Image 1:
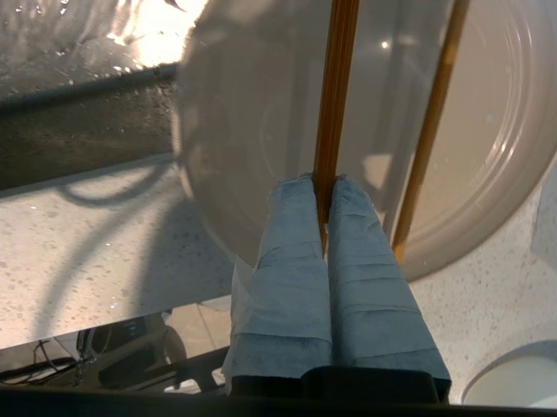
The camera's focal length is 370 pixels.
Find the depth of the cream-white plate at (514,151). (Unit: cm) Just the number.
21.4
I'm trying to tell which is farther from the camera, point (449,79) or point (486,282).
point (486,282)
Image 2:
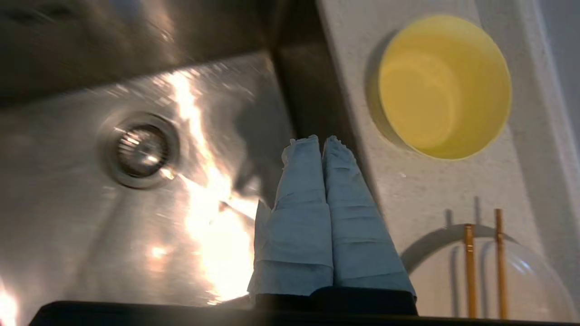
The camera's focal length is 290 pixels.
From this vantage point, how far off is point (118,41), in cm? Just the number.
34.0
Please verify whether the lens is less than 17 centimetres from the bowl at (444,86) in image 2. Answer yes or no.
no
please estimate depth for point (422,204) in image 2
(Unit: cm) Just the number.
28.5
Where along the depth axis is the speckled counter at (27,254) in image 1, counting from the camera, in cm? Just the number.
22.0
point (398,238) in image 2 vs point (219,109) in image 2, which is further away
point (219,109) in image 2
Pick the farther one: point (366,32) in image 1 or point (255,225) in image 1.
point (255,225) in image 1
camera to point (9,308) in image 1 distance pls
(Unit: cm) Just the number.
23.6
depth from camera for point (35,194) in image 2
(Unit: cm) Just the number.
42.5
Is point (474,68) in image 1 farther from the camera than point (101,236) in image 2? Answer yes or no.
no
